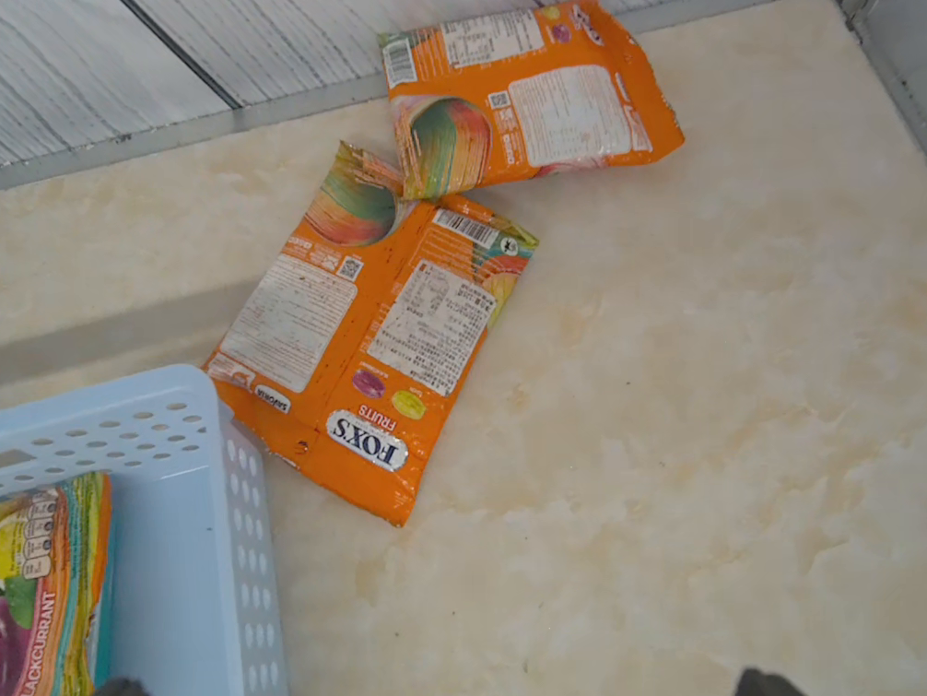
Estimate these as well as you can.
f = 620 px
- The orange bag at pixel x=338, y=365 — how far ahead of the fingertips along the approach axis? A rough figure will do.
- 22 centimetres.
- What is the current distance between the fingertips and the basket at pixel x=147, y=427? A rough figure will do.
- 23 centimetres.
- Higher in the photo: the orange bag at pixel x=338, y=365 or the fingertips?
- The orange bag at pixel x=338, y=365.
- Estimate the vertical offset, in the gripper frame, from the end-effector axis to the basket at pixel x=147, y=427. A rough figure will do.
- Down: 7 centimetres.
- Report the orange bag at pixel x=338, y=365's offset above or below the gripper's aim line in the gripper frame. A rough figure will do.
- Down: 7 centimetres.
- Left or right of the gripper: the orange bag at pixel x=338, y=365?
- Left.
